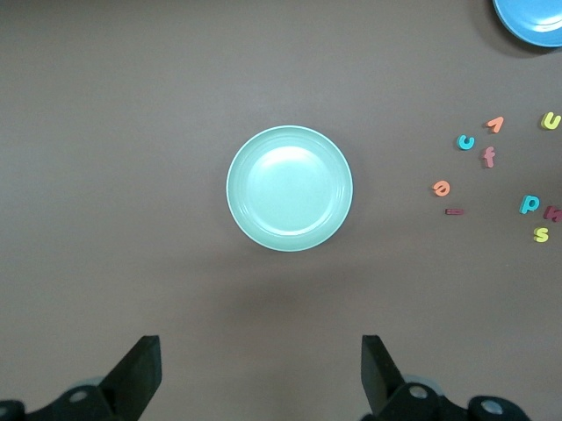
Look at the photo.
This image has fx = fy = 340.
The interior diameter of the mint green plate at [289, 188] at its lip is 7.4 inches.
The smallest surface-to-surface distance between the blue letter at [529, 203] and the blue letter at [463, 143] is 4.9 inches.
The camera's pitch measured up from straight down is 7 deg.
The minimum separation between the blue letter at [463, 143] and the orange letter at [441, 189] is 2.2 inches.
